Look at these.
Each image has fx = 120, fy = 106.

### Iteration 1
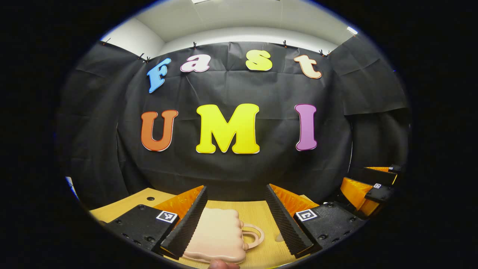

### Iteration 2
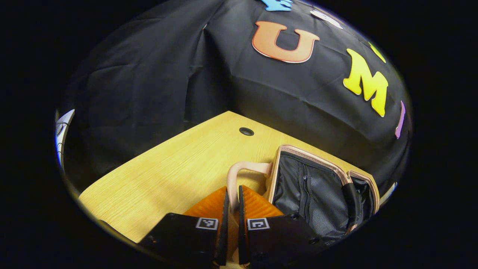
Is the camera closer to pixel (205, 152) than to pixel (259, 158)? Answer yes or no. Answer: Yes.
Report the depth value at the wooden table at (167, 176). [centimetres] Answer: About 18.0cm.
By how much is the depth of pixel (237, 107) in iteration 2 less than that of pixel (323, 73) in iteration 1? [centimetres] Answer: 10.4cm.
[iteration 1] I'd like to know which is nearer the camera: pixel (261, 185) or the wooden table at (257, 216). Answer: The wooden table at (257, 216).
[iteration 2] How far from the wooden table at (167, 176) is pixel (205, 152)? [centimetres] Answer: About 11.0cm.
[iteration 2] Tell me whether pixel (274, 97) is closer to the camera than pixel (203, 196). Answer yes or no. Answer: No.
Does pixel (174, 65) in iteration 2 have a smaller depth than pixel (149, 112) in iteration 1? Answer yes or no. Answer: Yes.
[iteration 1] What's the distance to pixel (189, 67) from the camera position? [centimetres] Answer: About 65.1cm.
